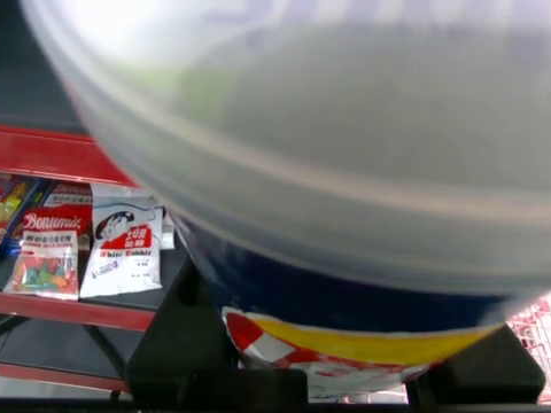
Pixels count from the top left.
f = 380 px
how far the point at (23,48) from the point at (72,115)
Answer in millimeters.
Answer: Around 129 mm.
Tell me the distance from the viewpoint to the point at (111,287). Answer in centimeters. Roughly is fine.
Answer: 64 cm.
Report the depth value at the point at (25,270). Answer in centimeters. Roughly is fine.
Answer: About 65 cm.
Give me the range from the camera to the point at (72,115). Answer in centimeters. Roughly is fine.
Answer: Around 31 cm.
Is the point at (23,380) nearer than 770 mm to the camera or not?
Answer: No.
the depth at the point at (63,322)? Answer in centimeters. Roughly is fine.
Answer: Estimated at 100 cm.
